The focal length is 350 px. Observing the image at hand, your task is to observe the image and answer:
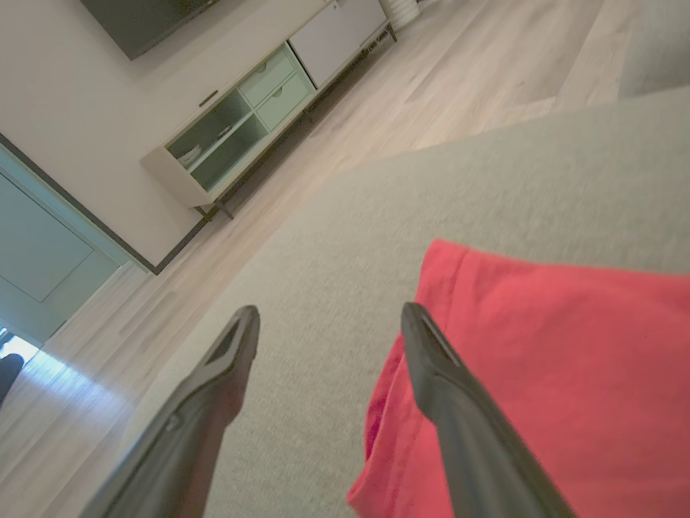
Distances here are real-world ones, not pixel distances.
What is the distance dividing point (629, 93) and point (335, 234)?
1.356 ft

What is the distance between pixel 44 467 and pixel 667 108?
197.6 cm

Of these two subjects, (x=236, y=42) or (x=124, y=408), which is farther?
(x=236, y=42)

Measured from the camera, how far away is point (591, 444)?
0.101 metres

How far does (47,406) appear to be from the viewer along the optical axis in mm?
1687

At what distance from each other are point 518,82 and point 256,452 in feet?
4.600

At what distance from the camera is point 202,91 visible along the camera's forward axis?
2.179 metres

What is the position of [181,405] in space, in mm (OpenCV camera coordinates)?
(-34, 31, 70)

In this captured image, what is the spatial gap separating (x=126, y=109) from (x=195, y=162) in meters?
0.512

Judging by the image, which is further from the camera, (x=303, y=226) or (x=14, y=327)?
(x=14, y=327)

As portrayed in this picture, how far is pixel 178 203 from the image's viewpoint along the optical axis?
214.2 centimetres

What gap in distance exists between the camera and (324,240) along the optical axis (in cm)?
37.6

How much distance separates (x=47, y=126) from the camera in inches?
67.59

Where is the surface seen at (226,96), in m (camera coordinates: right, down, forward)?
(-0.656, -0.896, 1.992)

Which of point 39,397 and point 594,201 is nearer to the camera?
point 594,201

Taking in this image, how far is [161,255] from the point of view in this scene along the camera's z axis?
83.01 inches

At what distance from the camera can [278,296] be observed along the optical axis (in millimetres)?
347
